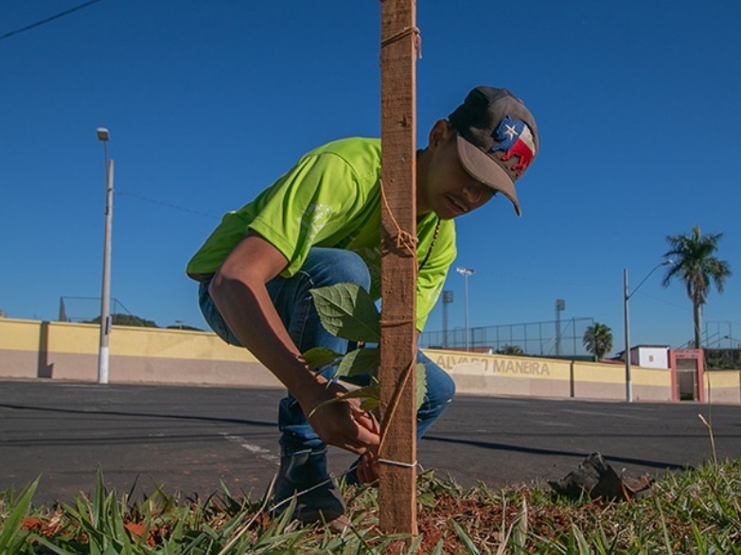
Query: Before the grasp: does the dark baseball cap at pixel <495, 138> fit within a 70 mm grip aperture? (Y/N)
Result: N
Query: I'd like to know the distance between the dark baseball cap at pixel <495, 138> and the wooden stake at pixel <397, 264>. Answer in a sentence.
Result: The Euclidean distance from the dark baseball cap at pixel <495, 138> to the wooden stake at pixel <397, 264> measures 36 cm.
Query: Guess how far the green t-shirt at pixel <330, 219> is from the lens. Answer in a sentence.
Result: Seen from the camera, the green t-shirt at pixel <330, 219> lies at a depth of 156 cm.
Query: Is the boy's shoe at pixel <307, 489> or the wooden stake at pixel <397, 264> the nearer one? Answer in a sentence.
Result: Depth-wise, of the boy's shoe at pixel <307, 489> and the wooden stake at pixel <397, 264>, the nearer is the wooden stake.
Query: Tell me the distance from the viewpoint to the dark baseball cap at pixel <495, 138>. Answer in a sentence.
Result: The camera sees the dark baseball cap at pixel <495, 138> at a depth of 155 cm.
